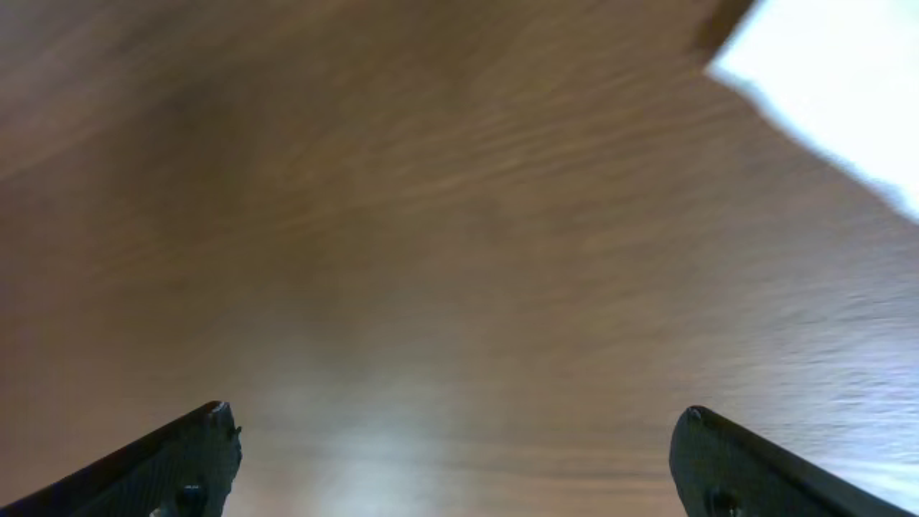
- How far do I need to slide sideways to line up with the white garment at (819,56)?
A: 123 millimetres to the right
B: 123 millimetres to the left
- A
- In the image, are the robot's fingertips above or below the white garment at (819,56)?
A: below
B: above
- A
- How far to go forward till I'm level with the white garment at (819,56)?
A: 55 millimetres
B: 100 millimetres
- B
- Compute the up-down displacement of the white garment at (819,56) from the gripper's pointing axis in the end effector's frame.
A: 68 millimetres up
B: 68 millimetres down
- A
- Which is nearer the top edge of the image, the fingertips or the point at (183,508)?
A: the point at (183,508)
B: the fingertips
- B
